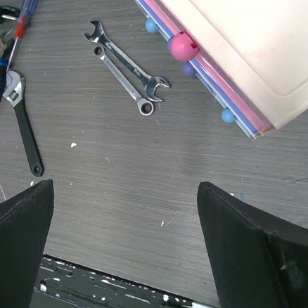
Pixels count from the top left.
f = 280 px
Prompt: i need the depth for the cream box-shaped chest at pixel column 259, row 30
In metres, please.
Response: Estimated at 0.135 metres.

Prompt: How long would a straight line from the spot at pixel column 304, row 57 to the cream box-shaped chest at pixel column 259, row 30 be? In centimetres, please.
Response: 2.4 centimetres or so.

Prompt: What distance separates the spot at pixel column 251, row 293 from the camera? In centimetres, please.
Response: Looks like 8.7 centimetres.

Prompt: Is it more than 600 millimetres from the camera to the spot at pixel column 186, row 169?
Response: No

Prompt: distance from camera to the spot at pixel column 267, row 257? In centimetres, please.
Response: 7.7 centimetres or so.

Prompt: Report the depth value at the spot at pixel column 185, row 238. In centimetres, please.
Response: Close to 39.0 centimetres.

